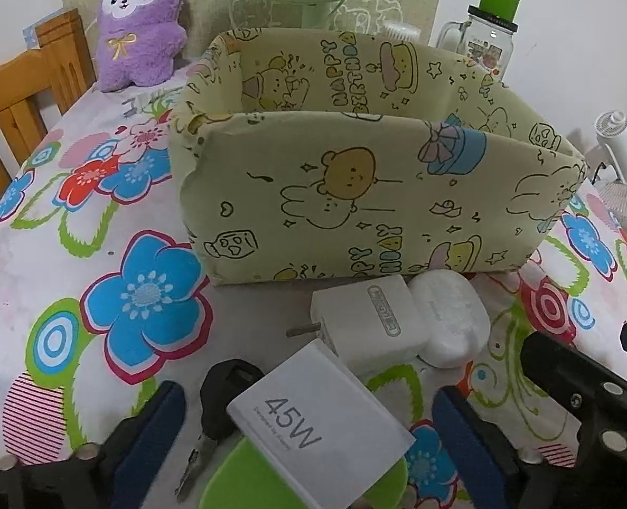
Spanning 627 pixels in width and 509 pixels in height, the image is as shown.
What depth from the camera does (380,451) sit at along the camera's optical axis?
0.319ft

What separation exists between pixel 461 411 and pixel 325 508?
0.06m

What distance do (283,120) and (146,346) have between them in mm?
129

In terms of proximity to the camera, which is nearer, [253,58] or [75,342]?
[75,342]

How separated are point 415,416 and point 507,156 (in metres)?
0.13

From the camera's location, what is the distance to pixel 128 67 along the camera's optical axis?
331 mm

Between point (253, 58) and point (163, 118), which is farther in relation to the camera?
point (163, 118)

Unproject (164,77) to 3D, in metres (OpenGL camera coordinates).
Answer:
(-0.199, 0.249, -0.363)

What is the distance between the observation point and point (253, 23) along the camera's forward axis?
41.2cm

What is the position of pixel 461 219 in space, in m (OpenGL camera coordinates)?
(0.071, 0.018, -0.145)

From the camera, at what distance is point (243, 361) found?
5.74 inches

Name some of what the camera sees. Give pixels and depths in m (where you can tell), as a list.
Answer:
- pale green cartoon-print box [357,199]: 0.129 m
- black key [223,407]
- purple plush [140,14]
- white earbud case [449,319]: 0.152 m

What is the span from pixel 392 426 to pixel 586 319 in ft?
0.65

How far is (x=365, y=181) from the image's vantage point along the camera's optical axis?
0.398ft

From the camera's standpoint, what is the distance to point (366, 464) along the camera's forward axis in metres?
0.09

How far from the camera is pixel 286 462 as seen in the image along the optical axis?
0.307ft

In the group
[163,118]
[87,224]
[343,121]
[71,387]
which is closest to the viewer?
[343,121]

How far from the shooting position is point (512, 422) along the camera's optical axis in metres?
0.14
